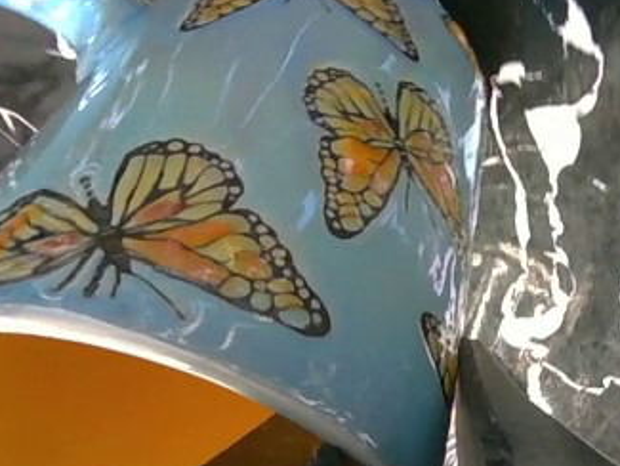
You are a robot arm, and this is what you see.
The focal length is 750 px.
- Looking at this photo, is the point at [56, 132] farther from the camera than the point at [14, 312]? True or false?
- True
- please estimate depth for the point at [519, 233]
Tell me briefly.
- Estimated at 8.4 in.
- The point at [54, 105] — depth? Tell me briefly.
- About 10.7 in from the camera.
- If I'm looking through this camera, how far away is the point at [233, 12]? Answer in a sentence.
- That's 5.4 in.
